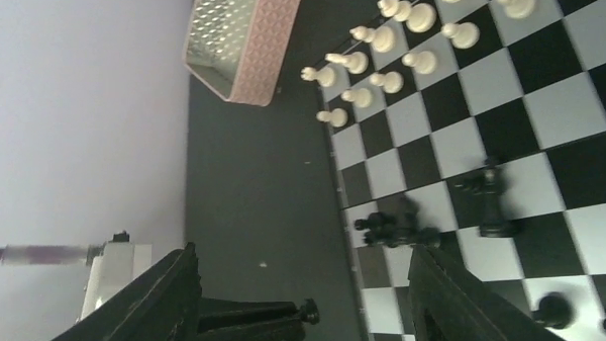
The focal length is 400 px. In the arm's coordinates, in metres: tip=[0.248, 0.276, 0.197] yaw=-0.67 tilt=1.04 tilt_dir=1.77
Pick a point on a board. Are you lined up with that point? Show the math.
Board: pixel (529, 99)
Going straight down, the gripper lands at: (574, 225)
Error right in the picture: about -0.015 m
Error up in the picture: about 0.067 m
Picture right, in the arm's axes = (cos(yaw), sin(yaw)) = (cos(-0.67), sin(-0.67)) = (0.784, -0.621)
Picture up, in the arm's axes = (-sin(yaw), cos(yaw)) = (0.621, 0.784)
Move = error right * picture right + error up * picture up = -0.015 * (0.784, -0.621) + 0.067 * (0.621, 0.784) = (0.030, 0.062) m
Target = tip + move = (0.248, 0.276) + (0.030, 0.062) = (0.278, 0.338) m
Distance to move = sqrt(0.030^2 + 0.062^2) = 0.069 m
Lined up (within 0.02 m)? 0.069 >= 0.02, so no
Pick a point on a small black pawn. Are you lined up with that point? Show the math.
Small black pawn: pixel (553, 313)
Going straight down, the gripper lands at: (574, 225)
Error right in the picture: about -0.011 m
Error up in the picture: about -0.044 m
Picture right, in the arm's axes = (cos(yaw), sin(yaw)) = (cos(-0.67), sin(-0.67)) = (0.784, -0.621)
Picture up, in the arm's axes = (-sin(yaw), cos(yaw)) = (0.621, 0.784)
Move = error right * picture right + error up * picture up = -0.011 * (0.784, -0.621) + (-0.044) * (0.621, 0.784) = (-0.036, -0.028) m
Target = tip + move = (0.248, 0.276) + (-0.036, -0.028) = (0.212, 0.248) m
Distance to move = sqrt((-0.036)^2 + (-0.028)^2) = 0.046 m
Lined up (within 0.02 m)? 0.046 >= 0.02, so no
